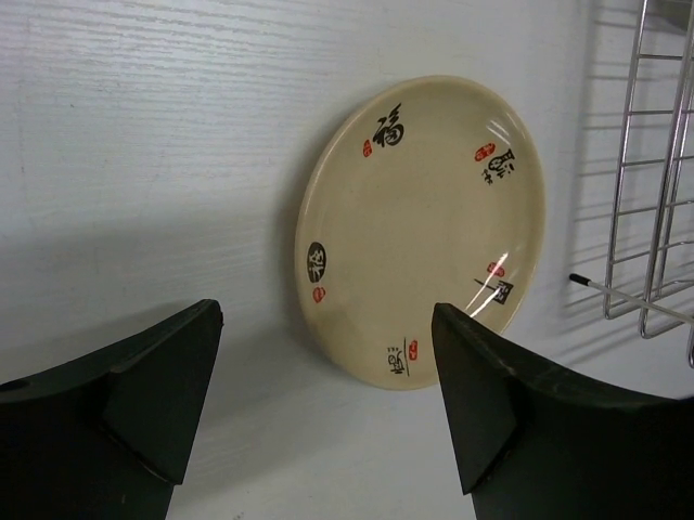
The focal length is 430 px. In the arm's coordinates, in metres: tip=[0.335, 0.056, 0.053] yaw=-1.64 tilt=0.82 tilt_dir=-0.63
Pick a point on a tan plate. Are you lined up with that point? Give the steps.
Tan plate: pixel (423, 210)
Spot straight below the gripper: (276, 282)
Gap right in the image ≈ 0.077 m
Gap up in the image ≈ 0.028 m
Image right, in the arm's axes = (cos(yaw), sin(yaw)) = (cos(-1.64), sin(-1.64)) = (-0.069, -0.998)
Image up, in the arm's axes = (-sin(yaw), cos(yaw)) = (0.998, -0.069)
Move = gap right · image right + gap up · image up = 0.077 · (-0.069, -0.998) + 0.028 · (0.998, -0.069) = (0.023, -0.079) m
Target = tip + move = (0.335, 0.056) + (0.023, -0.079) = (0.358, -0.023) m
Length of the move = √(0.023² + (-0.079)²) = 0.082 m
Lined up (within 0.02 m)? 0.082 ≥ 0.02, so no
